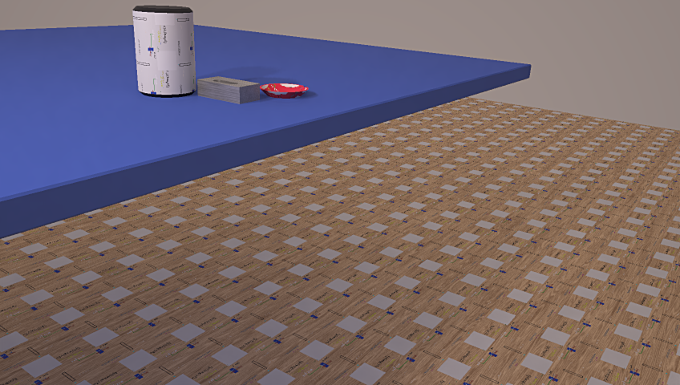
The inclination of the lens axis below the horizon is 20°.
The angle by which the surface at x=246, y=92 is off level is 90°.
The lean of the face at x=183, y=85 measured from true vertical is 0°.
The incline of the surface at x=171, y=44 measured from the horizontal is 90°.
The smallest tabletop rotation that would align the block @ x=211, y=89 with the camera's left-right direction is 34°.
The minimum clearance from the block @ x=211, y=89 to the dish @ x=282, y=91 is 15 mm.
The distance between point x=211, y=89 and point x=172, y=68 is 54 mm.
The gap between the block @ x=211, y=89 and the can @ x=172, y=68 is 7 mm.
